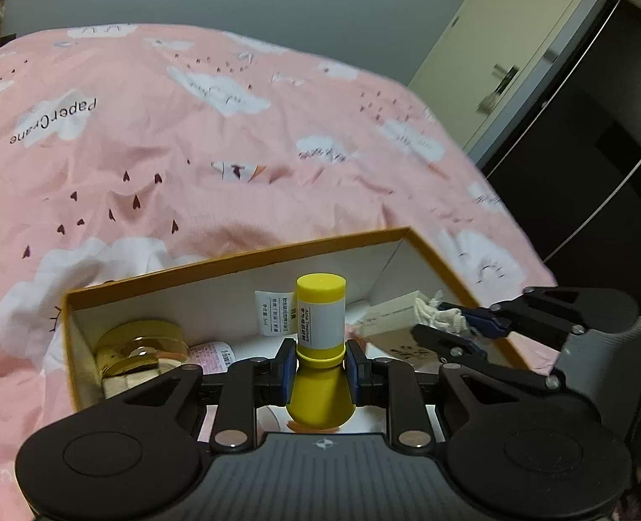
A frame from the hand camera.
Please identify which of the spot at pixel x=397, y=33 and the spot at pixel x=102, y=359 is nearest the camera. spot at pixel x=102, y=359
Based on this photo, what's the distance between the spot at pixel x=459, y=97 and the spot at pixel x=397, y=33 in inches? 27
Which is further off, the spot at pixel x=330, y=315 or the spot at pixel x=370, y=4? spot at pixel x=370, y=4
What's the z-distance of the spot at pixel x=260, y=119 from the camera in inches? 23
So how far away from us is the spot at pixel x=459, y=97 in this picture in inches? 77
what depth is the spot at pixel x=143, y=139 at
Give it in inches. 15
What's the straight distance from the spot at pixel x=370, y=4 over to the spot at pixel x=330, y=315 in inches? 94
